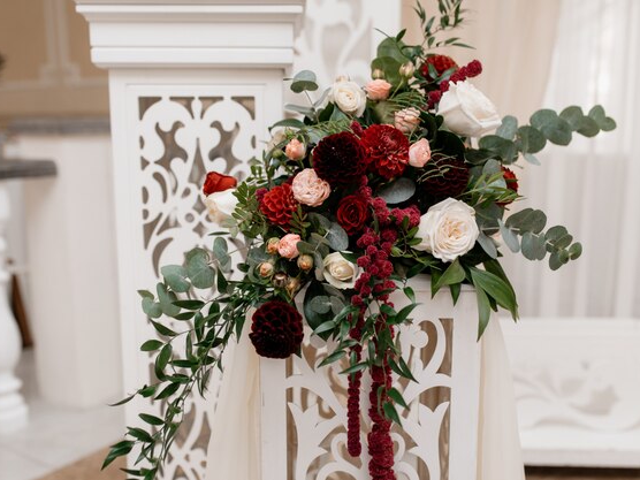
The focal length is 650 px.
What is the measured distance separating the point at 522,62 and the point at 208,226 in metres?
1.25

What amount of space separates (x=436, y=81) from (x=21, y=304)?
2.90 meters

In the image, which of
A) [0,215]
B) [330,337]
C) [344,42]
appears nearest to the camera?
[330,337]

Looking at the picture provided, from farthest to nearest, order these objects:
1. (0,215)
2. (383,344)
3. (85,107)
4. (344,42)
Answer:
(85,107) → (0,215) → (344,42) → (383,344)

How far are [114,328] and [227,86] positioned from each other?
1.70 meters

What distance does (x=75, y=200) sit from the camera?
98.8 inches

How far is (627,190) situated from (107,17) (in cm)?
215

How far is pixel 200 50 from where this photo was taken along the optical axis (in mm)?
1198

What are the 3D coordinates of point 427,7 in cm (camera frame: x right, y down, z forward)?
(30, -65, 182)

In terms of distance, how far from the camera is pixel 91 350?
101 inches

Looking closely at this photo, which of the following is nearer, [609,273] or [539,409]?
[539,409]

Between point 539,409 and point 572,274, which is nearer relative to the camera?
point 539,409

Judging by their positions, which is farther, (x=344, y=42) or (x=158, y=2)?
(x=344, y=42)

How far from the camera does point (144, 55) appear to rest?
47.1 inches

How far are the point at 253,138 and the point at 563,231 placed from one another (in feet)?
1.95

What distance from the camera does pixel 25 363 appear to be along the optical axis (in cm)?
311

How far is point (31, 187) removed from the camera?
255 cm

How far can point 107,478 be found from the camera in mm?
2048

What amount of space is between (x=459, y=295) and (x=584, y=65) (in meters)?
1.91

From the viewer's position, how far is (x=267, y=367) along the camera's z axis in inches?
38.6

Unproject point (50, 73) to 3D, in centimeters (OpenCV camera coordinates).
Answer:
(-203, -126, 487)

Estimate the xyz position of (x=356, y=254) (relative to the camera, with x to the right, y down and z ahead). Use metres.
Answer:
(0.05, 0.02, 0.91)

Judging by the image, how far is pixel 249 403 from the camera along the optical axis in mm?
1083
